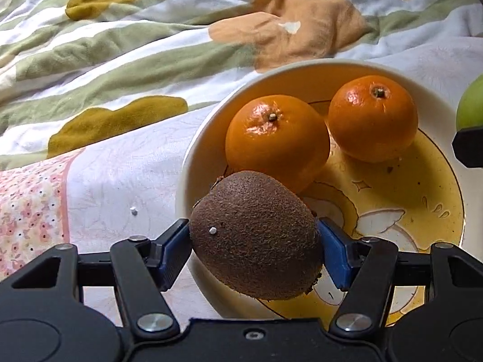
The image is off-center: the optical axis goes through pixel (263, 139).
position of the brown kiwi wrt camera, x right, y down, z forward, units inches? (0.1, 1.5, 4.8)
